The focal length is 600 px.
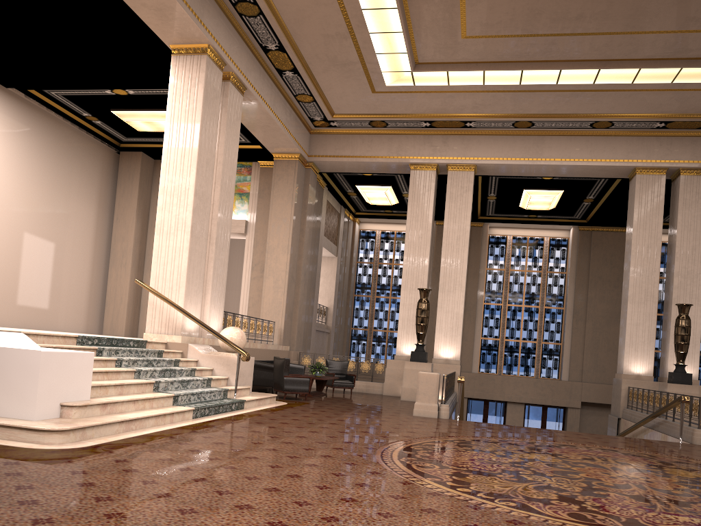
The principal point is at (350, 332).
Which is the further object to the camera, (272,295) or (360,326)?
(360,326)

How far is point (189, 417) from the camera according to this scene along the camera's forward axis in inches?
308

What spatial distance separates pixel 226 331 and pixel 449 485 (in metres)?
6.54

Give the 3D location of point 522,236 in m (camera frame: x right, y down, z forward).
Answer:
(6.57, -3.65, 23.02)

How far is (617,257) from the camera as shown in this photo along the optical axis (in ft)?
71.2

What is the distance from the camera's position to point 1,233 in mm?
13782

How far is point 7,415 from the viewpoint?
18.8ft

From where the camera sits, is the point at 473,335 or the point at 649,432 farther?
the point at 473,335

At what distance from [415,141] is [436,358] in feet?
19.4

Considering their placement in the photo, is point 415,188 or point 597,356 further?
point 597,356

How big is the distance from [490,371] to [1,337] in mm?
19053

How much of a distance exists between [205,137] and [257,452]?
725cm

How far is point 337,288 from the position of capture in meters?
22.2

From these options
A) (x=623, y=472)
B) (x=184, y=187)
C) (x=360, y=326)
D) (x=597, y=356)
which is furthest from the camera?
(x=360, y=326)

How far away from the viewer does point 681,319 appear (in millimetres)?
13716

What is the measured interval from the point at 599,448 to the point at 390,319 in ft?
51.4

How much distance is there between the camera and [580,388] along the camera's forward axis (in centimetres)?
2139

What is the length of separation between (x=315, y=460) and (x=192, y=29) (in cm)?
829

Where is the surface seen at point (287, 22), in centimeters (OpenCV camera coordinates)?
(-121, -599, 1169)

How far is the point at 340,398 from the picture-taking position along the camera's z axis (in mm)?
13510

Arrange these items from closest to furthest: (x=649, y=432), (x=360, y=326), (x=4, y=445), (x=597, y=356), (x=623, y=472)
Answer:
(x=4, y=445) < (x=623, y=472) < (x=649, y=432) < (x=597, y=356) < (x=360, y=326)

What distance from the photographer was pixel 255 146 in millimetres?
16582

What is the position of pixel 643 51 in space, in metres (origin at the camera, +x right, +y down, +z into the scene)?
(5.79, -5.53, 11.90)
